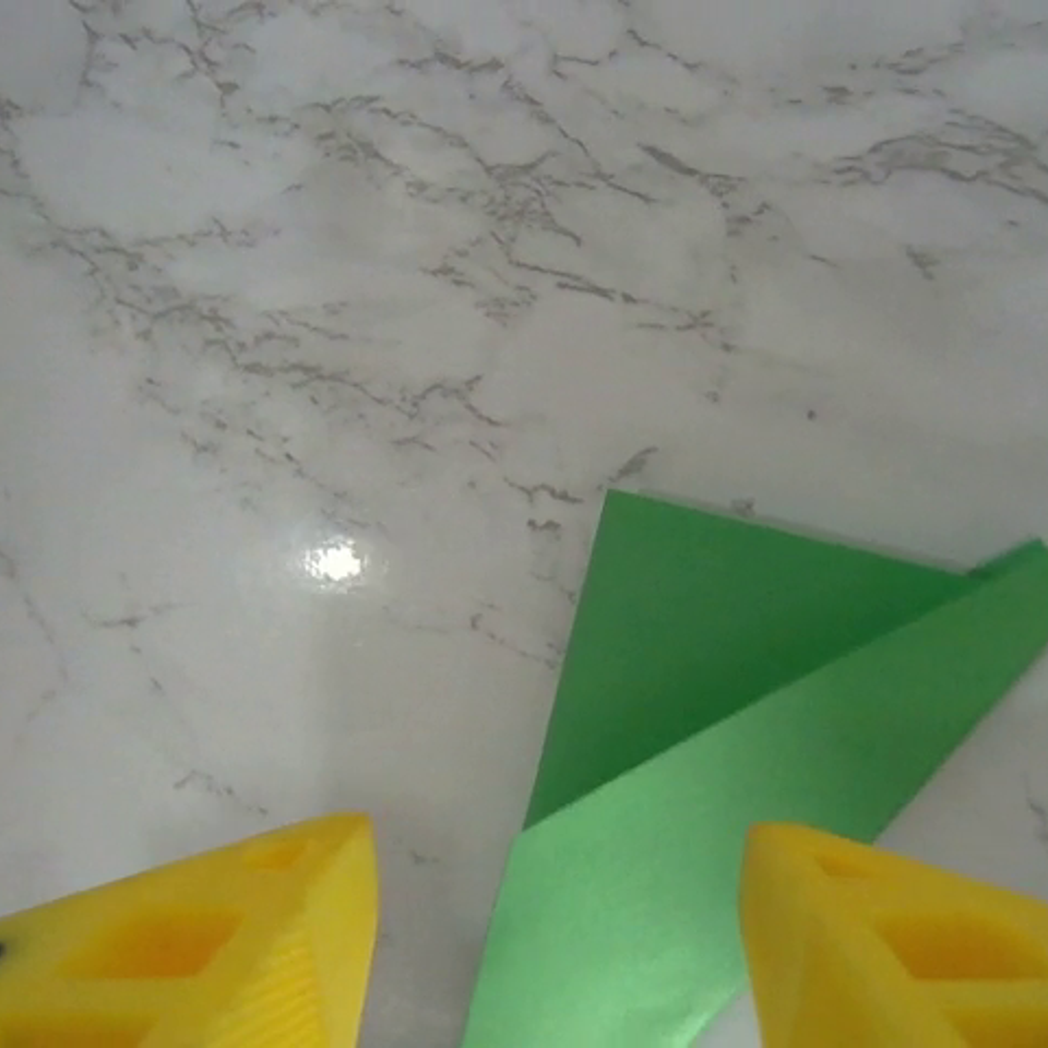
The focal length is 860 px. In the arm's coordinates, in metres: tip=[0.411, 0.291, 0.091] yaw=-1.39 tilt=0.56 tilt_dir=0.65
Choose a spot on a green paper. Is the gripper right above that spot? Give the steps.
Green paper: pixel (758, 671)
Where the gripper would land: (649, 764)
Gap right in the picture ≈ 0.017 m
Gap up in the picture ≈ 0.014 m
Picture right, in the arm's axes = (cos(yaw), sin(yaw)) = (cos(-1.39), sin(-1.39)) = (0.180, -0.984)
Picture up, in the arm's axes = (-sin(yaw), cos(yaw)) = (0.984, 0.180)
Move = gap right × picture right + gap up × picture up = 0.017 × (0.180, -0.984) + 0.014 × (0.984, 0.180) = (0.017, -0.014) m
Target = tip + move = (0.411, 0.291) + (0.017, -0.014) = (0.428, 0.277) m
Distance to move = √(0.017² + (-0.014)²) = 0.022 m
Lined up (within 0.02 m)? 0.022 ≥ 0.02, so no
